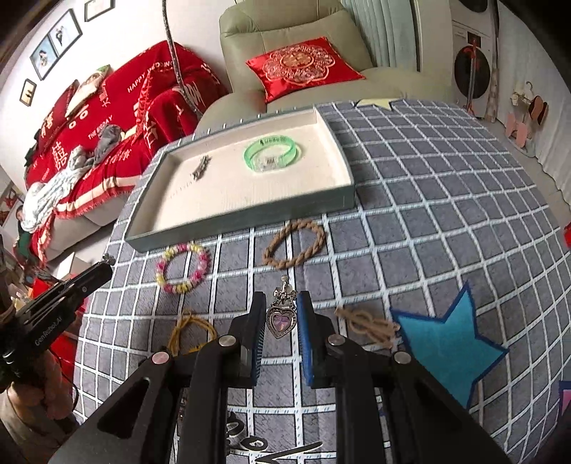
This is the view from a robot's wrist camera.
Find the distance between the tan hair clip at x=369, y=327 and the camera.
Around 15.5 centimeters.
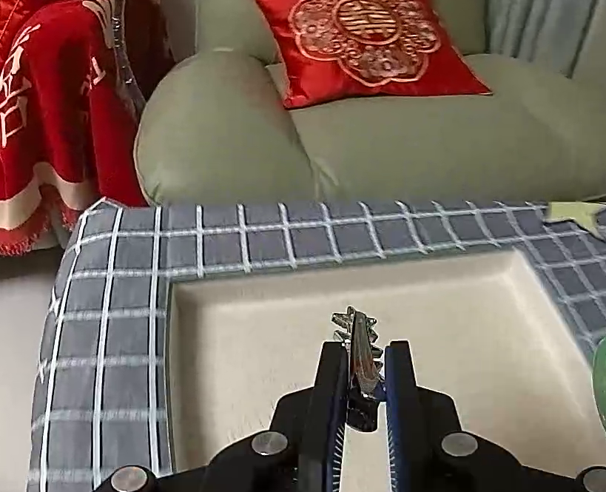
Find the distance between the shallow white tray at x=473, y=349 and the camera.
Around 32.7 centimeters.
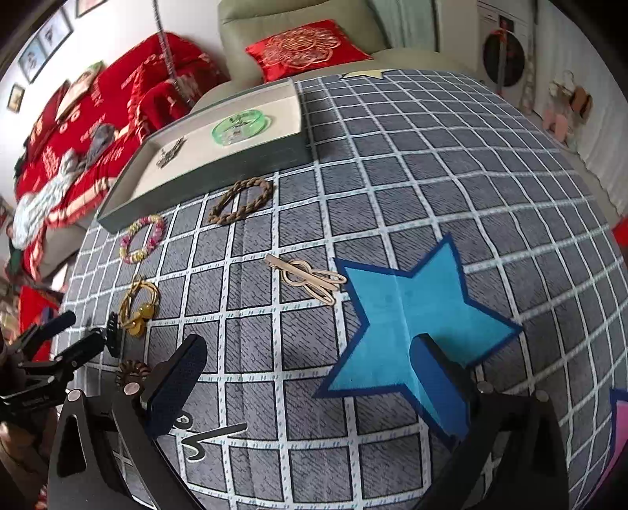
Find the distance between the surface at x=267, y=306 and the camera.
Around 15.6 centimeters.
